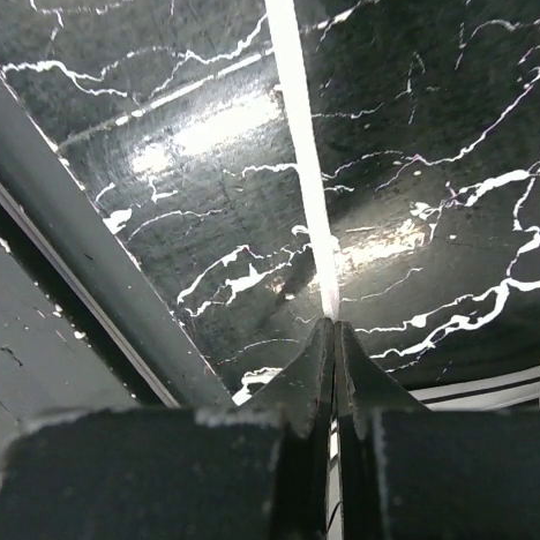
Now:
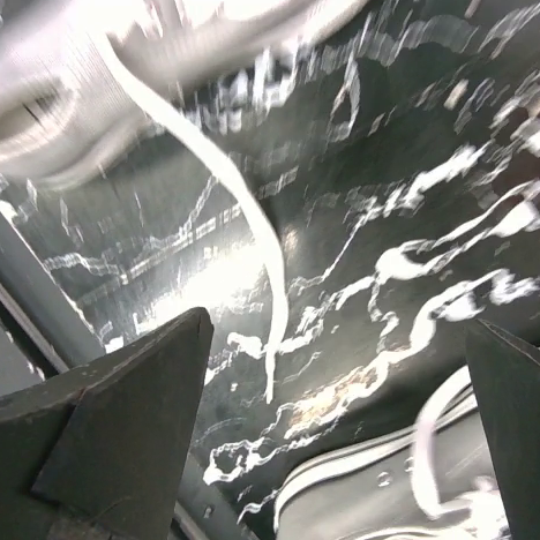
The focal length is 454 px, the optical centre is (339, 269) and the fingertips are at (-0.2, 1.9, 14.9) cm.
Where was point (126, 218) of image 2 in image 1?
[146, 6]
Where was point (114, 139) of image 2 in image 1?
out of view
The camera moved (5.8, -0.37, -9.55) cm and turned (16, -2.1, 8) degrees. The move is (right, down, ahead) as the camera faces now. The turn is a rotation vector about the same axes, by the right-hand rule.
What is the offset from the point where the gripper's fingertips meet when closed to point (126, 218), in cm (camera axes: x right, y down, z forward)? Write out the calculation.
Same point in image 1: (146, 6)
Lens distortion: small
With the camera's turn undone = (146, 6) rotated by (-16, 2.1, -8) degrees = (161, 181)
Parallax in y = 181 − 218 = -37 px
Pixels from centre = 181 − 269 = -88 px
Depth = (focal length × move down − pixels from centre × move ahead) ÷ parallax = (454 × (-0.37) − (-88) × (-9.55)) ÷ (-37) = (-167.98 − 840.4) ÷ (-37) = -1008.38 ÷ (-37) = 27.3 cm
Right of the camera = (x − centre x) × depth ÷ focal length = (126 − 339) × 27.3 ÷ 454 = -12.8 cm
Down from the camera = (y − centre y) × depth ÷ focal length = (218 − 269) × 27.3 ÷ 454 = -3.1 cm
From the fingertips = (right, down, depth) − fingertips = (-12.8, -3.1, 27.3) − (-0.2, 1.9, 14.9) = (-12.6, -5.0, 12.4) cm
Would the fingertips close on that exact spot? no
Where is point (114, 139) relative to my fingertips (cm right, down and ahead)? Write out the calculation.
Same point in image 1: out of view, so can't triangulate
Depth by eye ≈ 22.3 cm
Right of the camera ≈ -11.2 cm
Down from the camera ≈ -6.5 cm
From the fingertips = (right, down, depth) − fingertips = (-11.2, -6.5, 22.3) − (-0.2, 1.9, 14.9) = (-11.0, -8.4, 7.4) cm
Would the fingertips close on that exact spot? no
